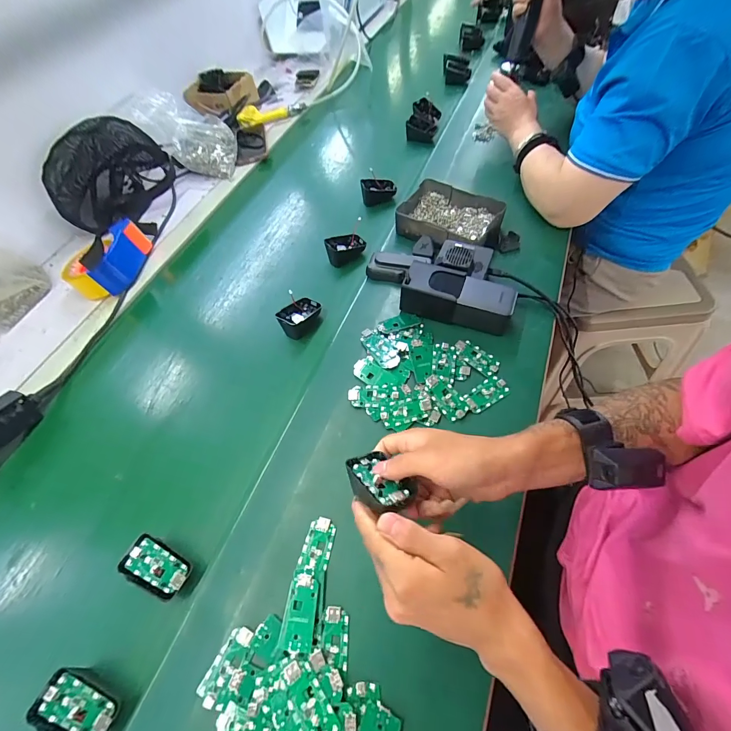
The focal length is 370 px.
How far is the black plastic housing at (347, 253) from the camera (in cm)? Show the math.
Opposite edges: (327, 254), (366, 244)
Real size ≈ 7.2 cm
Apparent size = √((366 − 327)² + (254 − 244)²) = 40 px
Distance from the camera = focal length × real size / apparent size = 370 × 7.2 / 40 = 66.6 cm
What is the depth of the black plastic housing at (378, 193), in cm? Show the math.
Opposite edges: (361, 191), (396, 191)
Real size ≈ 7.0 cm
Apparent size = 396 − 361 = 35 px
Distance from the camera = focal length × real size / apparent size = 370 × 7.0 / 35 = 74.0 cm
